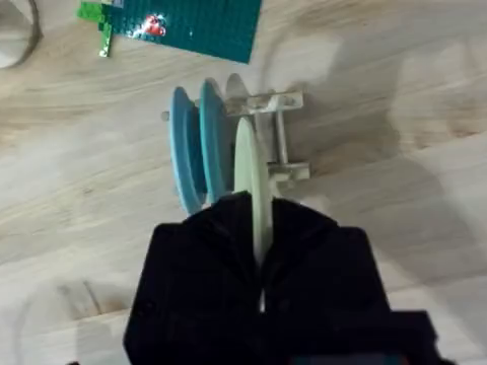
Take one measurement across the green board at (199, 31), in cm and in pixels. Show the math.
True size: about 14.6 cm
Edges: (113, 31), (255, 31)
Apparent size = 255 - 113 = 142 px
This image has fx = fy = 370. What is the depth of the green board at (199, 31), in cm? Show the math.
Depth = focal length * true size / apparent size = 370 * 14.6 / 142 = 38.0 cm
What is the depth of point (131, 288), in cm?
43.4
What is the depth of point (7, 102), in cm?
41.7
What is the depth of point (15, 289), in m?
0.464
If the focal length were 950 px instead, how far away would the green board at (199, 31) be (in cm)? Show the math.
Depth = focal length * true size / apparent size = 950 * 14.6 / 142 = 97.7 cm
